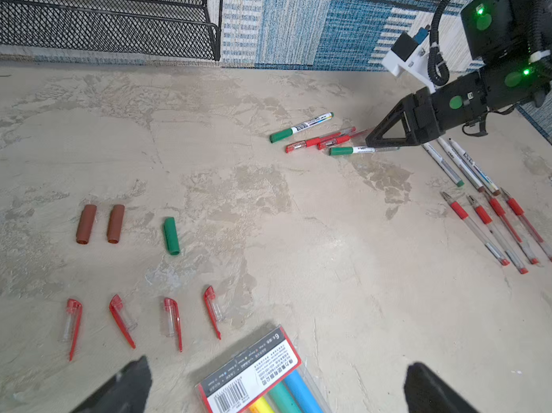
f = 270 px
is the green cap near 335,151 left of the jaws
No.
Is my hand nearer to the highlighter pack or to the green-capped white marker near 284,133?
highlighter pack
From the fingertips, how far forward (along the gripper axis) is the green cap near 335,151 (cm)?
38
